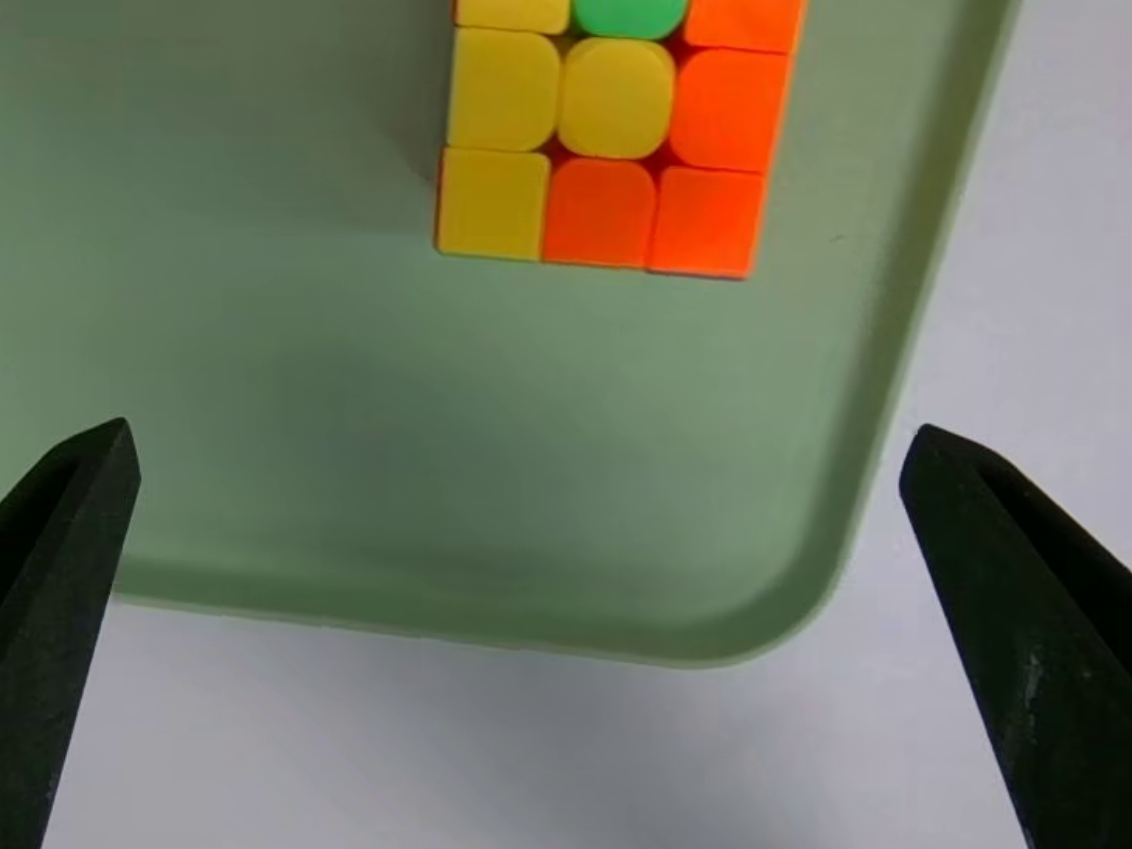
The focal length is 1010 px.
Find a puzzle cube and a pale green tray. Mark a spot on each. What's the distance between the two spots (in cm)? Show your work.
Puzzle cube: pixel (621, 93), depth ≈ 16.9 cm
Pale green tray: pixel (48, 295), depth ≈ 24.2 cm
Gap in the image plane ≈ 12.5 cm
Depth gap = 24.2 - 16.9 = 7.3 cm
Total distance = sqrt(gap in the image plane^2 + depth gap^2) = sqrt(12.5^2 + 7.3^2) = 14.5 cm
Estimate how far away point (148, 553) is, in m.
0.27
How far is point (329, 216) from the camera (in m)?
0.23
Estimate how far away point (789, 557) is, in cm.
26.2
